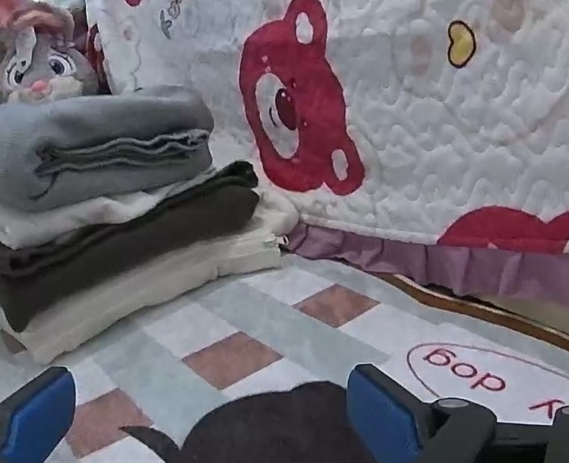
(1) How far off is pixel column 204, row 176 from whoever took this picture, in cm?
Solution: 63.2 cm
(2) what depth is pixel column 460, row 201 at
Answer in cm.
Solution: 52.2 cm
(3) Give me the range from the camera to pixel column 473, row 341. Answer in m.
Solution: 0.481 m
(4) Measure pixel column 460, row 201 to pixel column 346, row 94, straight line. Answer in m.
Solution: 0.172 m
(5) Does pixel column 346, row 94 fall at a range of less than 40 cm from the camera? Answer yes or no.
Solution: no
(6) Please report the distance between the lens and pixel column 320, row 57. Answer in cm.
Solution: 61.1 cm
